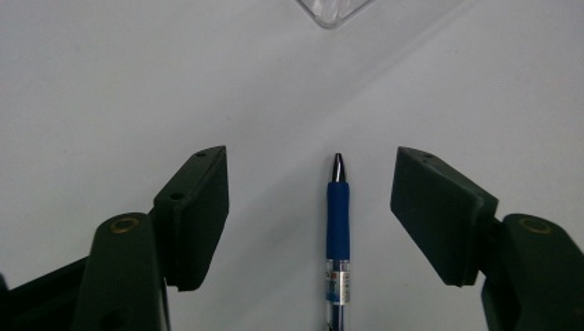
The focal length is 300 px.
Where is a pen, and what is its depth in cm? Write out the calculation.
Pixel: (338, 189)
Opposite edges: (327, 242), (349, 242)
Apparent size = 349 − 327 = 22 px
Physical size ≈ 1.1 cm
Depth = focal length × physical size / apparent size = 300 × 1.1 / 22 = 15.0 cm
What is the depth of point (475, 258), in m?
0.07
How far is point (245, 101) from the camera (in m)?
0.17
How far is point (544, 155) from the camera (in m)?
0.17
